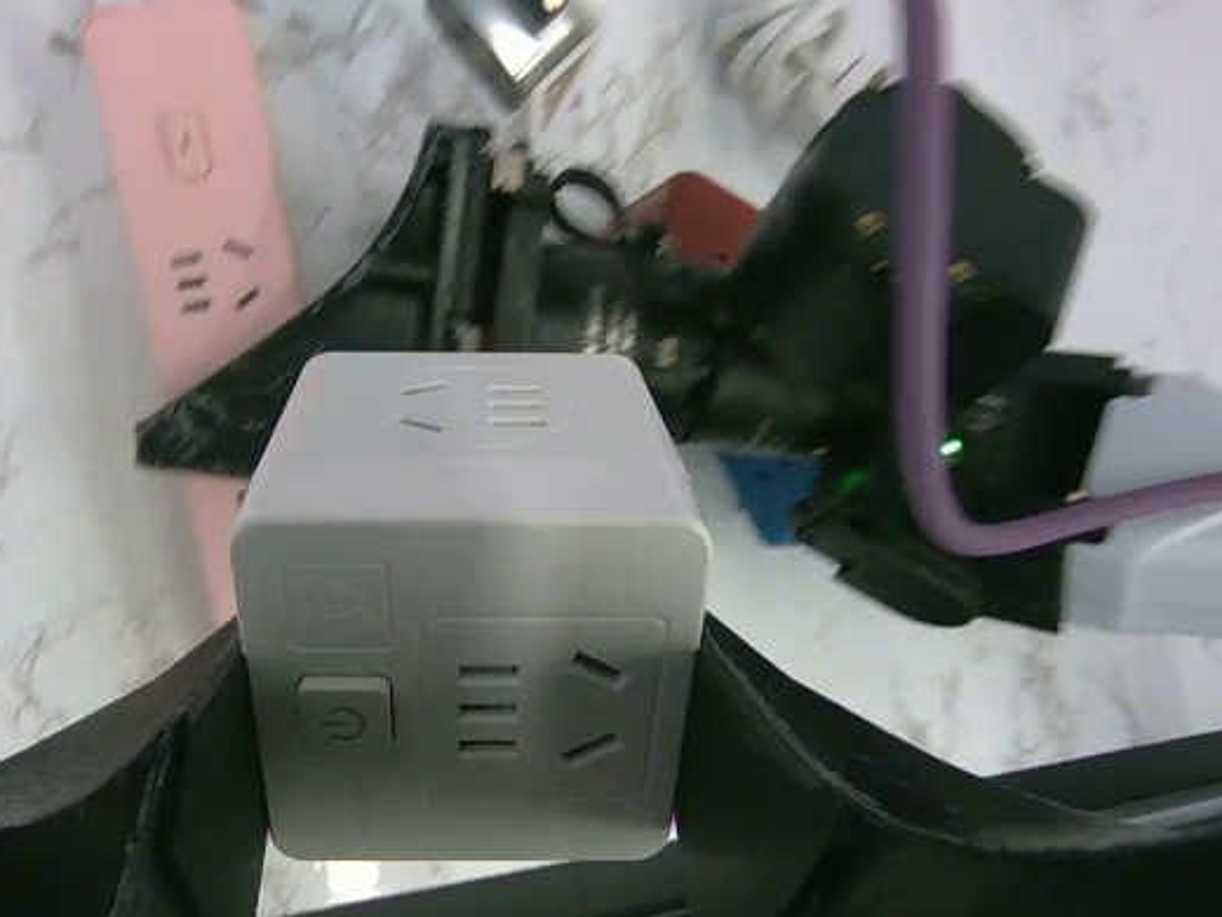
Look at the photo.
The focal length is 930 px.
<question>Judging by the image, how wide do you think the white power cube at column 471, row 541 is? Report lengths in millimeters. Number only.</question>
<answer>57</answer>
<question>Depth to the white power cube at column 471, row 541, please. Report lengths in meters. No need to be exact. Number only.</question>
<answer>0.11</answer>
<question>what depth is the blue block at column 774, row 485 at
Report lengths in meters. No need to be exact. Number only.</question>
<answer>0.35</answer>
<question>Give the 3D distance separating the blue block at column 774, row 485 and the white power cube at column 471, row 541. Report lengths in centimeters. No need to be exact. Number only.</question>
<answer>27</answer>
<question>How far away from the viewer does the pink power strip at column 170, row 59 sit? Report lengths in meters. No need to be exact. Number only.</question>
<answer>0.25</answer>
